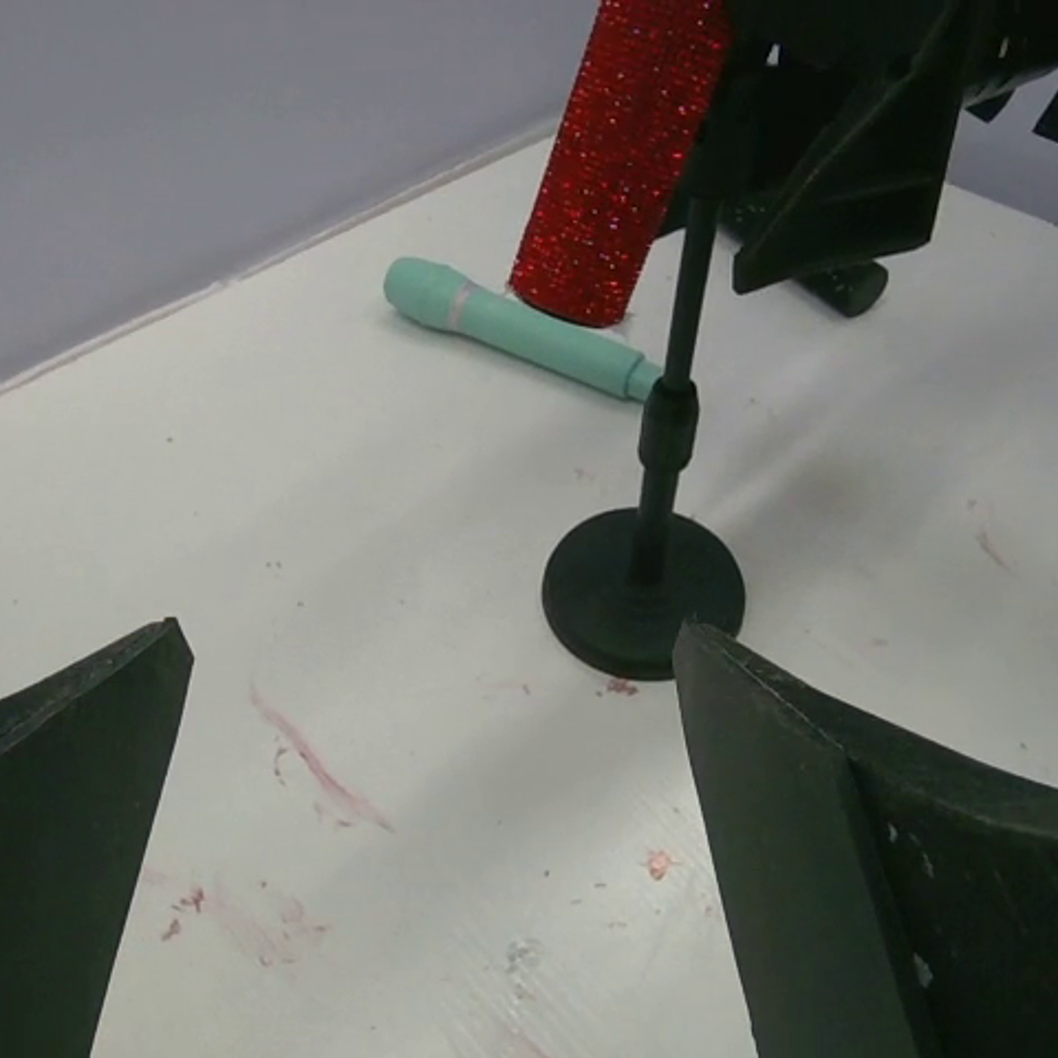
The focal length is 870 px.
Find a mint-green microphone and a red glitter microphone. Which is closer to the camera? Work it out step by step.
Mint-green microphone: pixel (428, 292), depth: about 61.8 cm
Red glitter microphone: pixel (653, 60), depth: about 23.8 cm
Compare the depths: 23.8 < 61.8
Closer: red glitter microphone
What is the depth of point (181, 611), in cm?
49.4
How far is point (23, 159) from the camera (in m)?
0.57
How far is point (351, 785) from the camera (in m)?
0.42
